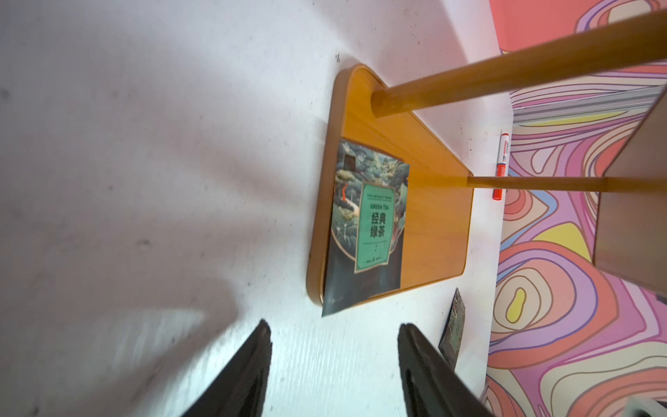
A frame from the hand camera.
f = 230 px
need distance the point at (x=138, y=354) to the shelf at (x=432, y=215)
Answer in metres. Answer in a sentence.
The direct distance between the point at (x=138, y=354) and the shelf at (x=432, y=215) works out to 0.228 meters.
What is the distance between the camera and the green tea bag at (x=367, y=230) in metres? Answer in a sentence.
Along the camera's viewing axis, the green tea bag at (x=367, y=230) is 0.143 meters out.
